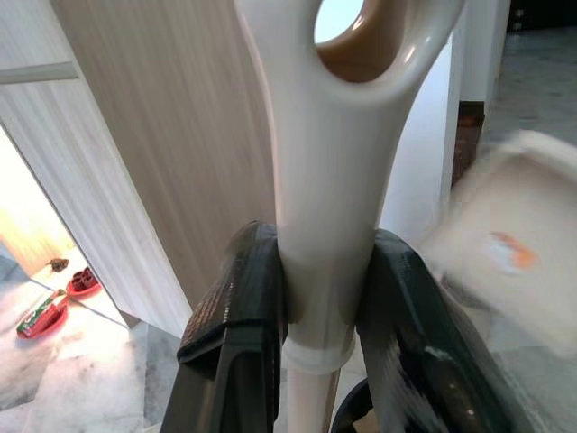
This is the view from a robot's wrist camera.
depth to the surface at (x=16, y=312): 136 cm
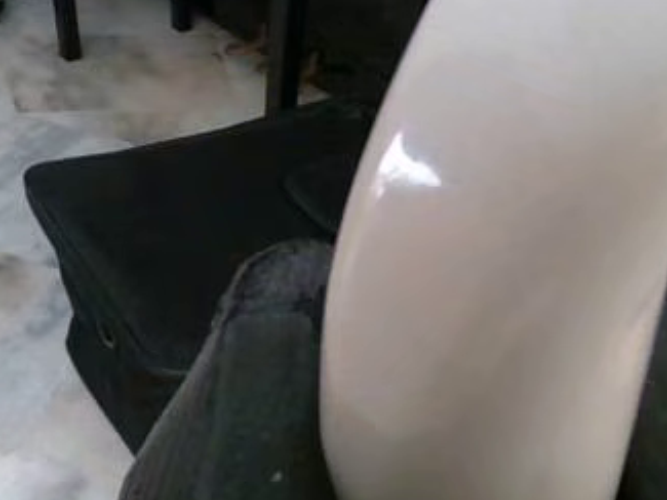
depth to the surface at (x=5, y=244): 112 cm
